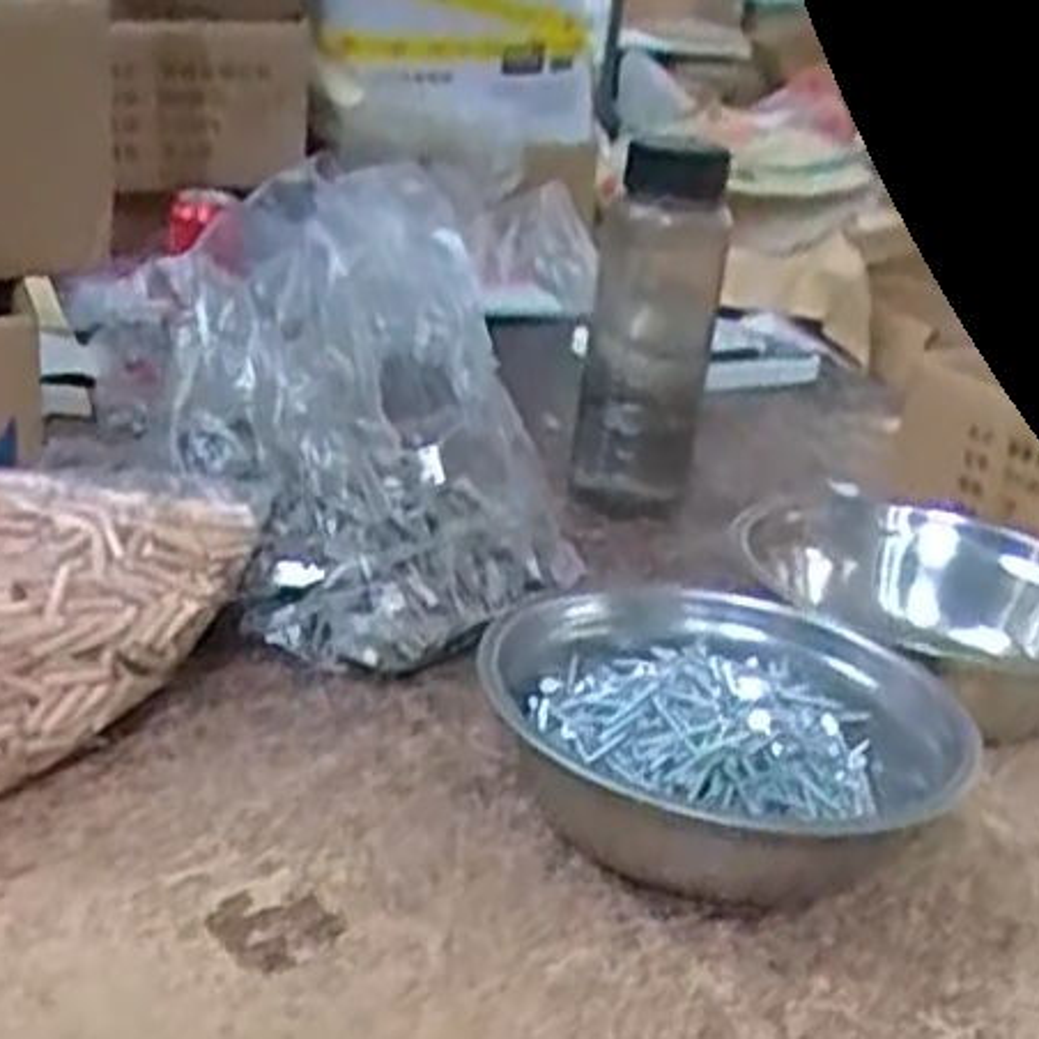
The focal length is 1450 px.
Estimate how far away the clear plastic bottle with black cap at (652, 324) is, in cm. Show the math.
Edges: (680, 137), (617, 512)
Real span ≈ 25.6 cm
Apparent span = √((680 - 617)² + (512 - 137)²) = 380 px
Distance = focal length · real span / apparent span = 1450 · 25.6 / 380 = 97.7 cm
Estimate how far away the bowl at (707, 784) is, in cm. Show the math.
Edges: (478, 672), (981, 772)
Real span ≈ 21.9 cm
Apparent span = √((981 - 478)² + (772 - 672)²) = 513 px
Distance = focal length · real span / apparent span = 1450 · 21.9 / 513 = 61.9 cm
